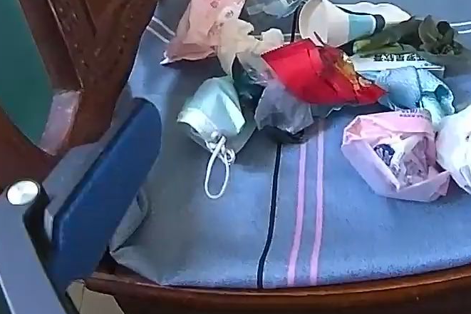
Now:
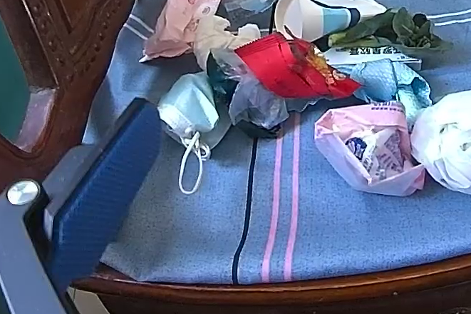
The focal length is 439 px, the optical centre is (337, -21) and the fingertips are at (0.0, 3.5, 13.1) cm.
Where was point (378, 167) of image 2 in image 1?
[406, 174]
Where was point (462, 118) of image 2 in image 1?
out of view
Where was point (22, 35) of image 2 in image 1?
[47, 36]
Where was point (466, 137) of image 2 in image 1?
out of view
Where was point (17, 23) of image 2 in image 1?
[42, 24]
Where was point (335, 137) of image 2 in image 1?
[363, 143]
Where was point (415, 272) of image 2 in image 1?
[438, 277]
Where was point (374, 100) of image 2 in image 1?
[399, 107]
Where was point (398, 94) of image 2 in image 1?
[422, 101]
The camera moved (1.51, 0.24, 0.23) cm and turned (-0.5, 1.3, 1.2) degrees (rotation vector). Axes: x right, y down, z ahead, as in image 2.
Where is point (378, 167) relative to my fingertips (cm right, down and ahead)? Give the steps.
In image 1: (406, 174)
Lens distortion: too large to triangulate
Depth by eye ≈ 27.1 cm
Right of the camera ≈ 2.8 cm
Down from the camera ≈ 12.5 cm
From the fingertips = (right, down, depth) - fingertips = (2.8, 12.5, 27.1) - (0.0, 3.5, 13.1) = (2.8, 9.0, 14.0) cm
Is that point where the fingertips would close? no
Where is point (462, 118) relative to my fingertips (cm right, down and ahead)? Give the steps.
In image 1: out of view, so can't triangulate
Depth by eye ≈ 27.9 cm
Right of the camera ≈ 8.5 cm
Down from the camera ≈ 9.5 cm
From the fingertips = (right, down, depth) - fingertips = (8.5, 9.5, 27.9) - (0.0, 3.5, 13.1) = (8.5, 6.0, 14.8) cm
Is that point where the fingertips would close? no
